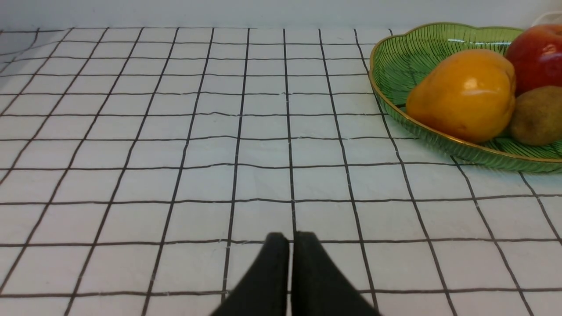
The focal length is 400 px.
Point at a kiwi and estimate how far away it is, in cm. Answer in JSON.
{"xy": [538, 115], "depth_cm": 33.6}
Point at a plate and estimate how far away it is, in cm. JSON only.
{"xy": [395, 66], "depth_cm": 44.6}
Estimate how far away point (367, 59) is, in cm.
49.1
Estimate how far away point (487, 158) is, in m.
0.315
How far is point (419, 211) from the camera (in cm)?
30.5
